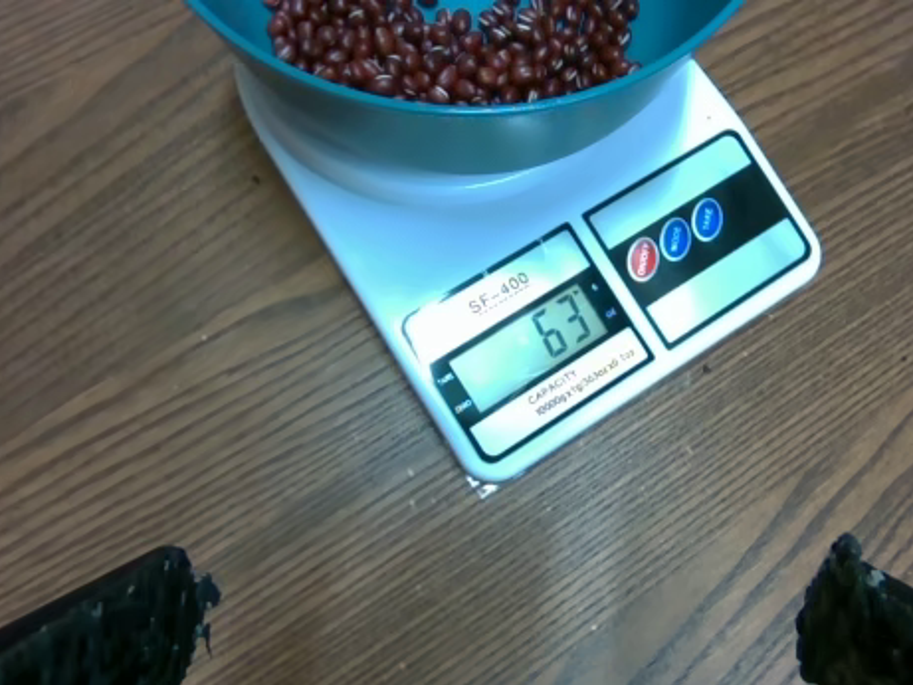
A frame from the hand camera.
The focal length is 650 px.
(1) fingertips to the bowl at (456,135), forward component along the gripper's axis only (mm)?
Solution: 89 mm
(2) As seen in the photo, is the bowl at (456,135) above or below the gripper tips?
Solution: above
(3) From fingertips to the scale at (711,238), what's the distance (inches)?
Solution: 6.7 in
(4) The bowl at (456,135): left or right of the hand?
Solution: left
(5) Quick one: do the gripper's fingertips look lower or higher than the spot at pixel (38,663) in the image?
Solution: higher
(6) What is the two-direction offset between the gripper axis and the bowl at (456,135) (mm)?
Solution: left by 13 mm / up by 53 mm
